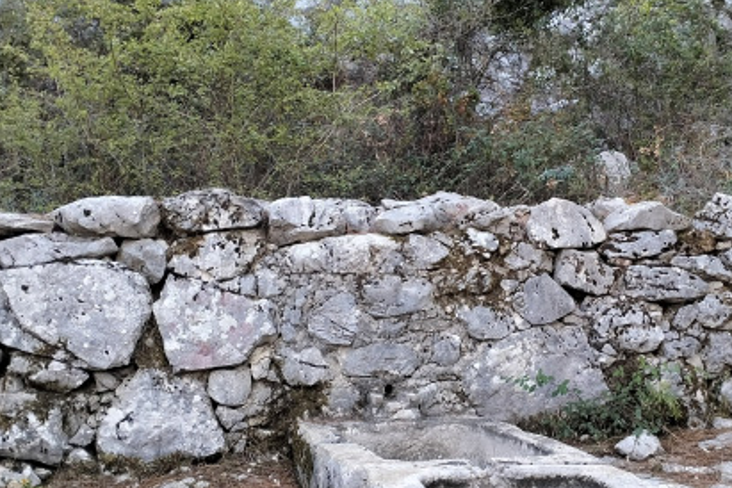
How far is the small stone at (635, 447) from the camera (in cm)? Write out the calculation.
Edges: (618, 453), (658, 438)
True span ≈ 20.4 cm
Span in pixels = √((658 - 618)² + (453 - 438)²) = 43 px
Focal length ≈ 940 px
Depth = focal length × true span / span in pixels = 940 × 20.4 / 43 = 446.0 cm
